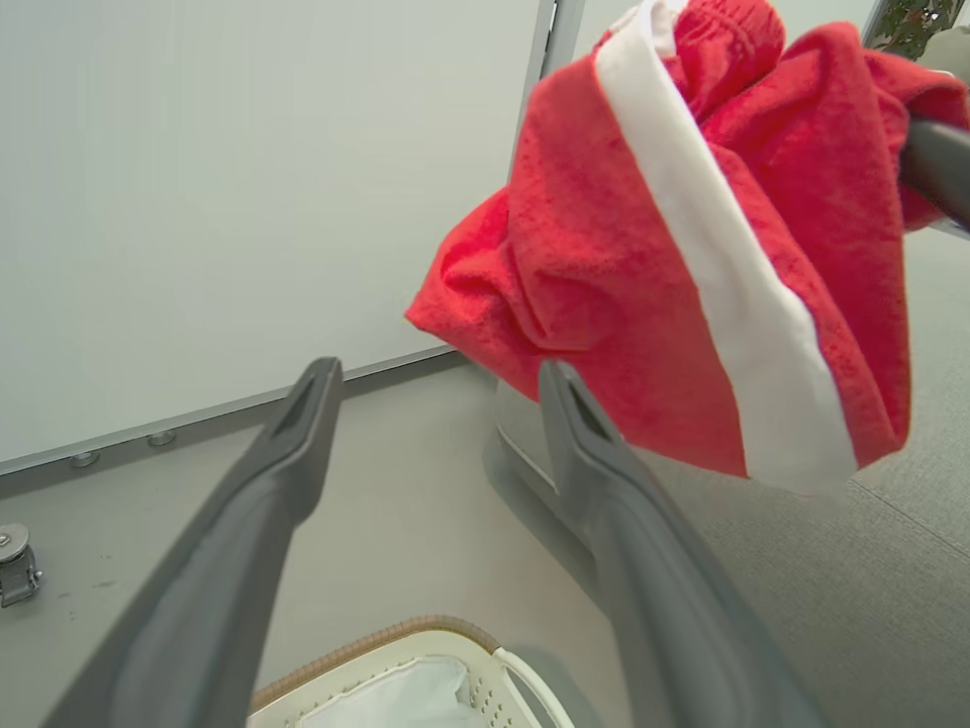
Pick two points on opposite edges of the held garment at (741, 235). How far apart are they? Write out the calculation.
Physical span ≈ 13.3 cm
Edges: (519, 136), (907, 309)
Apparent span = √((907 − 519)² + (309 − 136)²) = 425 px
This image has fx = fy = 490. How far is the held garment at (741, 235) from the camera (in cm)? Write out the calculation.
Depth = focal length × physical span / apparent span = 490 × 13.3 / 425 = 15.3 cm
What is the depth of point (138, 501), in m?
0.653
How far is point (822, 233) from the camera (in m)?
0.152
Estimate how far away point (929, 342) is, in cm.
49.9
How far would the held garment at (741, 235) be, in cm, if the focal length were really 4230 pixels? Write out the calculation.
Depth = focal length × physical span / apparent span = 4230 × 13.3 / 425 = 132.4 cm
